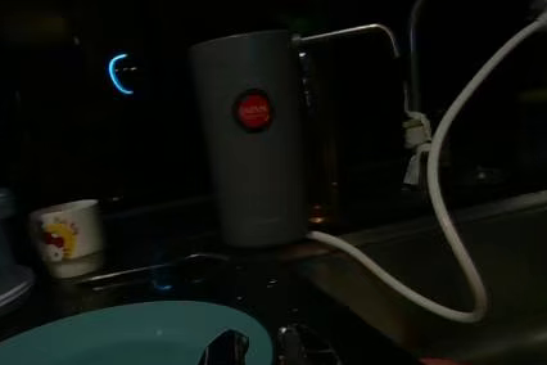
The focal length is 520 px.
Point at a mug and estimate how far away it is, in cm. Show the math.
Location: (67, 230)
Endpoints: (37, 246), (101, 233)
Size in the image = sqrt((101 - 37)^2 + (246 - 233)^2) = 65 px
Actual size: about 7.7 cm
Distance = focal length * actual size / size in the image = 520 * 7.7 / 65 = 61.6 cm
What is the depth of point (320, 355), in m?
0.092
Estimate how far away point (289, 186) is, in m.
0.609
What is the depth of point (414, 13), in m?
0.669
